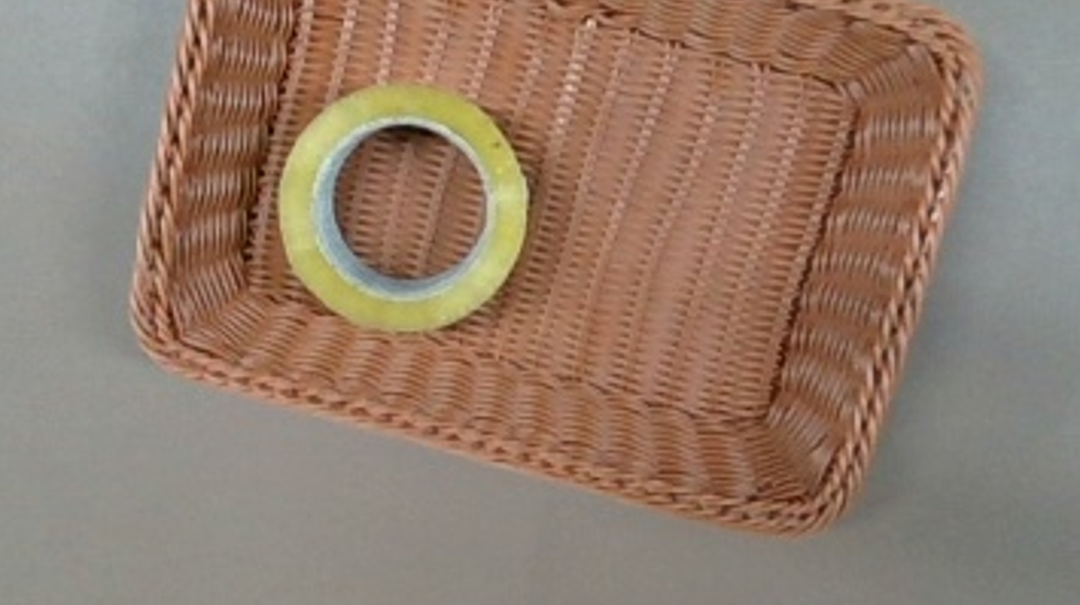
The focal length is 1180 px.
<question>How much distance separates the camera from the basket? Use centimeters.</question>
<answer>57.1 cm</answer>
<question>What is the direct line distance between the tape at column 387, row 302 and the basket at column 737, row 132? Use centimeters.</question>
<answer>18.9 cm</answer>
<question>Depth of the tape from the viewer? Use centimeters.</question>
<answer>53.8 cm</answer>
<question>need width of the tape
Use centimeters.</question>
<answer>11.2 cm</answer>
